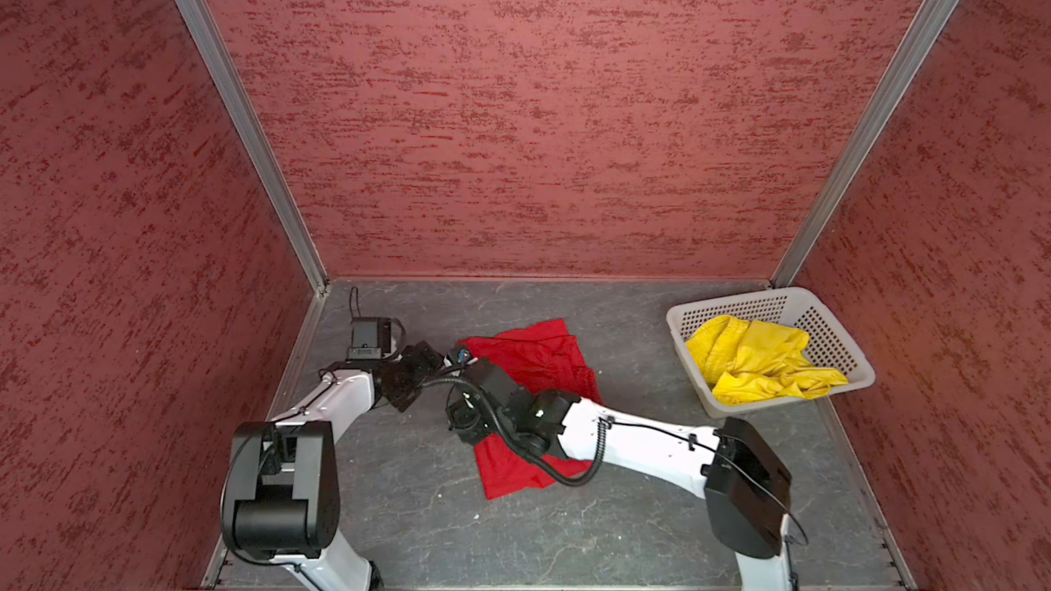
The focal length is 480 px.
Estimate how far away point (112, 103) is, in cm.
65.4
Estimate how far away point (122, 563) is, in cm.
66.8
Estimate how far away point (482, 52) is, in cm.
84.4
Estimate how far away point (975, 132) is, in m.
0.741
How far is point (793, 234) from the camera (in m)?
1.172
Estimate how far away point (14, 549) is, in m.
0.528
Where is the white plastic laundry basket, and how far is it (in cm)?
(797, 310), 109.4 cm
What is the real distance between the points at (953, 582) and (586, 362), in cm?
71.0
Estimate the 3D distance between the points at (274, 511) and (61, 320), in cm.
38.4
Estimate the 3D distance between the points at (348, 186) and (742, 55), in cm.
81.9
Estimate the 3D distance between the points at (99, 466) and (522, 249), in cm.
87.5
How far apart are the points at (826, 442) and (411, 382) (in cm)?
82.2
